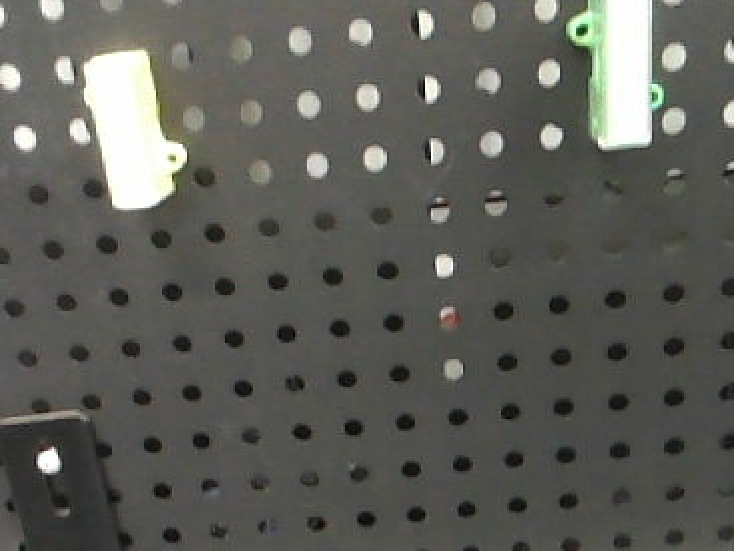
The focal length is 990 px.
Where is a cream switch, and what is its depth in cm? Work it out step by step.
Position in the image: (128, 128)
Edge pixels: (117, 52), (156, 205)
Span in pixels = sqrt((156 - 117)**2 + (205 - 52)**2) = 158 px
Actual span ~ 3.9 cm
Distance = focal length * actual span / span in pixels = 990 * 3.9 / 158 = 24.4 cm
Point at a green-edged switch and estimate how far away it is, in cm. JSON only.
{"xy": [621, 64], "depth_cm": 24.5}
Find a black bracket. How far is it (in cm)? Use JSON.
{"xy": [66, 540], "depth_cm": 31.9}
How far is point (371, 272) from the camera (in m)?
0.285
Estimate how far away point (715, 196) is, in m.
0.274
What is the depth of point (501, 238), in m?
0.280
